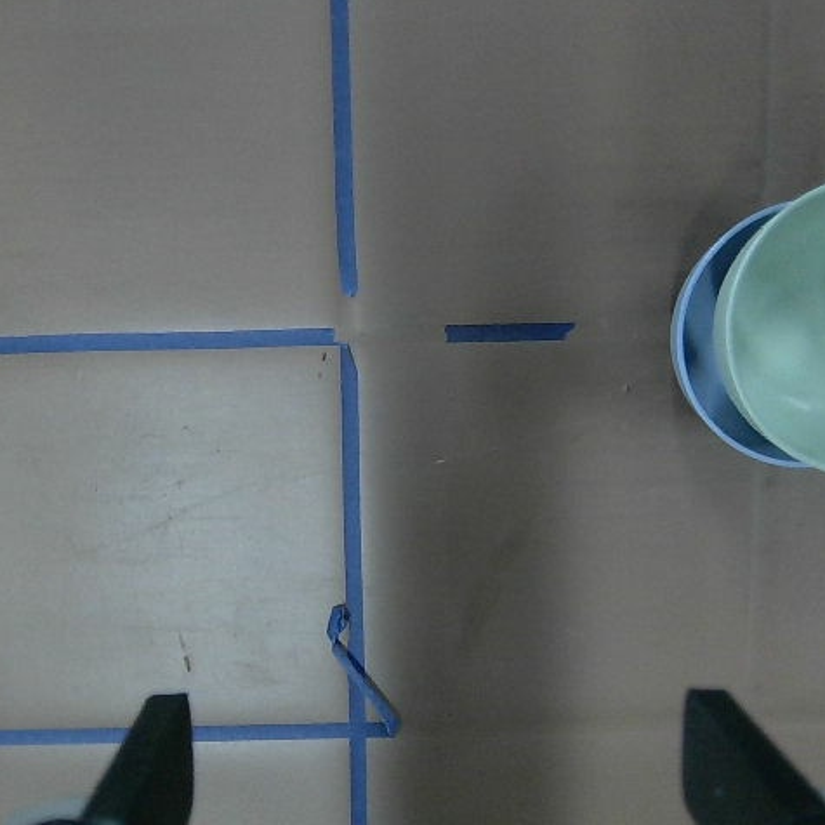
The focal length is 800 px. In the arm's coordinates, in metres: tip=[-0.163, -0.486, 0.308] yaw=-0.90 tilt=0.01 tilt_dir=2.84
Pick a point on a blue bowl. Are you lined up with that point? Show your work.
Blue bowl: at (693, 316)
Spot straight below the gripper: (405, 450)
Offset right in the image ≈ 0.146 m
Offset up in the image ≈ 0.077 m
Image right, in the arm's axes = (cos(yaw), sin(yaw)) = (cos(-0.90), sin(-0.90)) = (0.622, -0.783)
Image up, in the arm's axes = (-sin(yaw), cos(yaw)) = (0.783, 0.622)
Move = offset right * image right + offset up * image up = 0.146 * (0.622, -0.783) + 0.077 * (0.783, 0.622) = (0.151, -0.066) m
Goal = tip + move = (-0.163, -0.486) + (0.151, -0.066) = (-0.012, -0.552) m
Length of the move = sqrt(0.151^2 + (-0.066)^2) = 0.165 m
Lined up (within 0.02 m)? 0.165 >= 0.02, so no
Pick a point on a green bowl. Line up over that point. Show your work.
Green bowl: at (824, 296)
Spot straight below the gripper: (405, 450)
Offset right in the image ≈ 0.232 m
Offset up in the image ≈ 0.088 m
Image right, in the arm's axes = (cos(yaw), sin(yaw)) = (cos(-0.90), sin(-0.90)) = (0.622, -0.783)
Image up, in the arm's axes = (-sin(yaw), cos(yaw)) = (0.783, 0.622)
Move = offset right * image right + offset up * image up = 0.232 * (0.622, -0.783) + 0.088 * (0.783, 0.622) = (0.213, -0.127) m
Goal = tip + move = (-0.163, -0.486) + (0.213, -0.127) = (0.050, -0.613) m
Length of the move = sqrt(0.213^2 + (-0.127)^2) = 0.248 m
Lined up before moving (within 0.02 m)? 0.248 >= 0.02, so no
